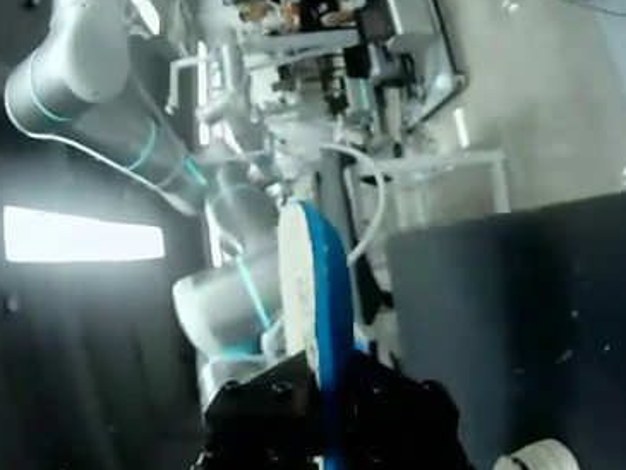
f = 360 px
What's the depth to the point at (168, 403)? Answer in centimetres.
418.2
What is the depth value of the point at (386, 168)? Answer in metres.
1.372
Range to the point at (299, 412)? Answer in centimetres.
7.7
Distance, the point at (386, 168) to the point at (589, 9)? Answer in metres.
0.951
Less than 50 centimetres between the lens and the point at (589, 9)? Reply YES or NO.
NO
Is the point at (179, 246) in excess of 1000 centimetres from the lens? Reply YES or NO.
NO
